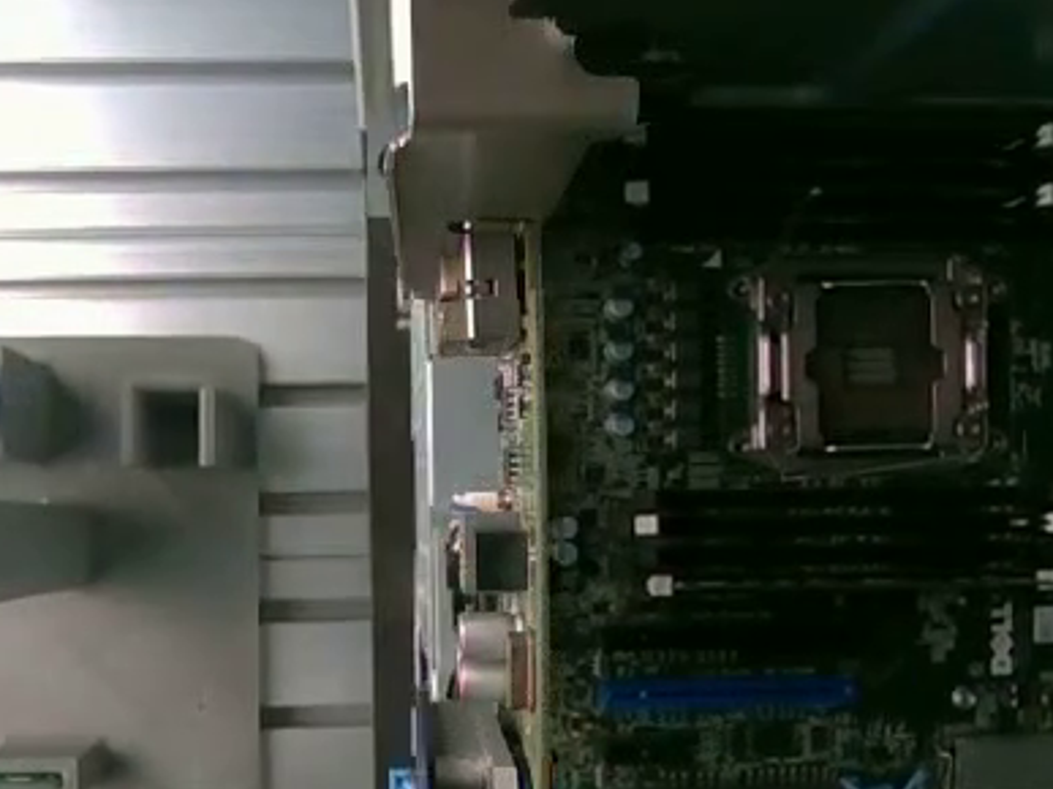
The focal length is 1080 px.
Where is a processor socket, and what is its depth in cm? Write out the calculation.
Location: (872, 346)
Edge pixels: (758, 359), (987, 355)
Apparent size = sqrt((987 - 758)^2 + (359 - 355)^2) = 229 px
True size: about 8.4 cm
Depth = focal length * true size / apparent size = 1080 * 8.4 / 229 = 39.6 cm
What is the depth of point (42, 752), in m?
0.38
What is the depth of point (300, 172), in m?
0.40
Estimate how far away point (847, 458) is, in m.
0.38
